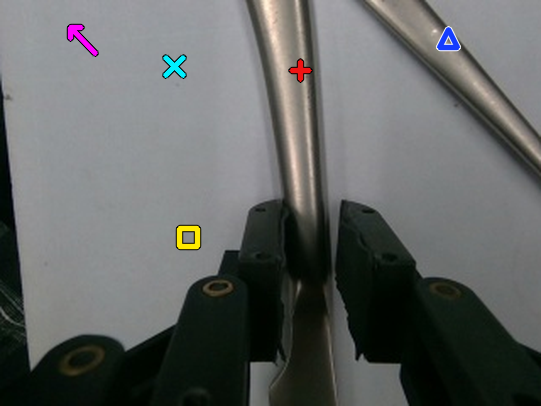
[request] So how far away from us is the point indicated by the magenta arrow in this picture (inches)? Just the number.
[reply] 4.1
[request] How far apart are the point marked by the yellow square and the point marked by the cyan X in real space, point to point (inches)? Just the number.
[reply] 2.0
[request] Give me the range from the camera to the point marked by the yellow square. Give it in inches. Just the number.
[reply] 4.3
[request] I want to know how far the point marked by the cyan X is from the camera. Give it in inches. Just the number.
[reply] 4.1
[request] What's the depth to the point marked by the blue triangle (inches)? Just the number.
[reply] 4.0
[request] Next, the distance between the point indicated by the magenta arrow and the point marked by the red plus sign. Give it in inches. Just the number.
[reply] 2.7
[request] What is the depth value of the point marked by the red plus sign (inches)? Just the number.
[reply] 3.5
